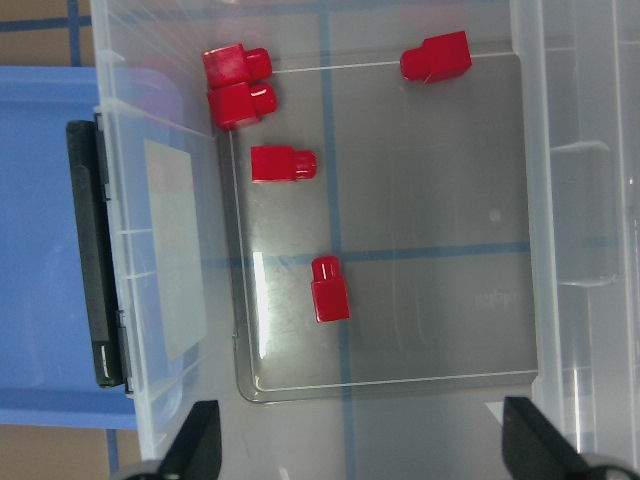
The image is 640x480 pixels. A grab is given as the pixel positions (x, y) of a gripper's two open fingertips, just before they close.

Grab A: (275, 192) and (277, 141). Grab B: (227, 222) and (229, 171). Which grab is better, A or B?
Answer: A

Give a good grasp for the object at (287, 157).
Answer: [[286, 138], [287, 195]]

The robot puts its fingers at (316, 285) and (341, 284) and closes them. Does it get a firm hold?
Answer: No

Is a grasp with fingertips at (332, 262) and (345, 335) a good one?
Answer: No

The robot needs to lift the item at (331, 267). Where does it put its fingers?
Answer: [[301, 289], [356, 280]]

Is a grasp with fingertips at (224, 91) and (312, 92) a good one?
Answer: No

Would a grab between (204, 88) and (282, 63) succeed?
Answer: No

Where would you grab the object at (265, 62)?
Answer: [[245, 44], [255, 135]]

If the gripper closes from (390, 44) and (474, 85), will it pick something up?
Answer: Yes

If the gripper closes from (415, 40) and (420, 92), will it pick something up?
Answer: Yes

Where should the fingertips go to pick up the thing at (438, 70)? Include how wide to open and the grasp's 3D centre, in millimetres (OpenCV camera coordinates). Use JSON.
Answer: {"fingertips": [[424, 34], [436, 93]], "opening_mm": 54, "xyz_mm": [99, -162, 424]}

